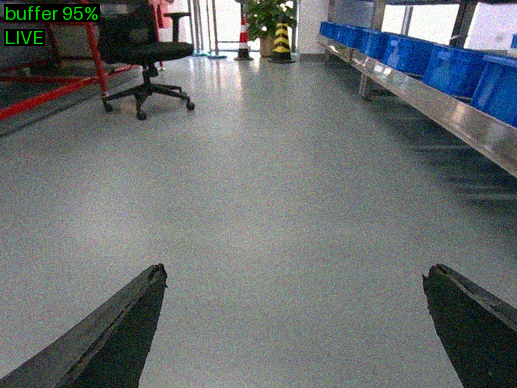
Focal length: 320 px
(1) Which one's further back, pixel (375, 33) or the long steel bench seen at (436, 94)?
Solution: Pixel (375, 33)
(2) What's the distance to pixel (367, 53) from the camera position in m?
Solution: 2.06 metres
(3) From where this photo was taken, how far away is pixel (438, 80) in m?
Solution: 1.32 metres
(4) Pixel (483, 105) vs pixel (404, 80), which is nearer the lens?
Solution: Pixel (483, 105)
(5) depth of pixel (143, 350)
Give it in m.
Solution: 0.09 metres
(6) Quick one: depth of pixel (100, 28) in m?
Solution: 1.99 metres
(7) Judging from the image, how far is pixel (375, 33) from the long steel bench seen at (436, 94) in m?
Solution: 0.98 metres
